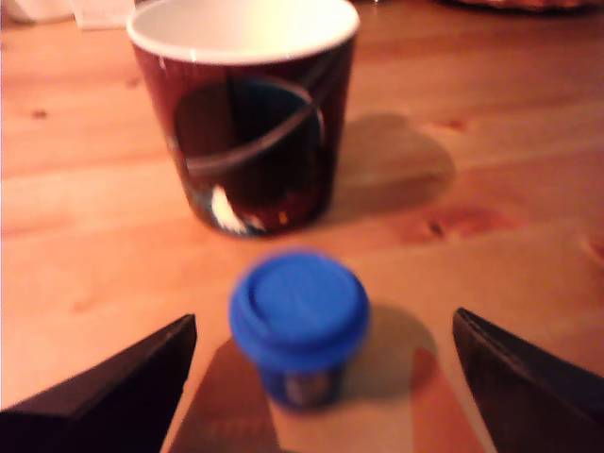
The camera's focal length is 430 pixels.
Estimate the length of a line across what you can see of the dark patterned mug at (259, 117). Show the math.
True size ≈ 6.8 cm
Edge pixels: (158, 117), (343, 117)
Apparent size = 343 − 158 = 185 px
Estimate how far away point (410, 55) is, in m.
0.337
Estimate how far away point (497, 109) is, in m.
0.272
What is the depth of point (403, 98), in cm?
28.3
